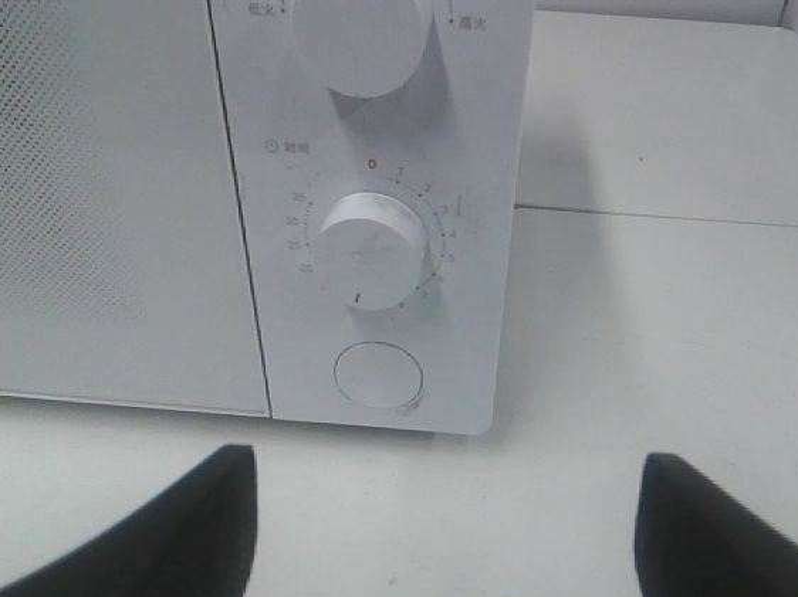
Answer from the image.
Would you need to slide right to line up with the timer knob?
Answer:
no
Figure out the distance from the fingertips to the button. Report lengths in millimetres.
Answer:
162
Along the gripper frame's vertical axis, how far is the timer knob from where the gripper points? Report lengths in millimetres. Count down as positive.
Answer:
-13
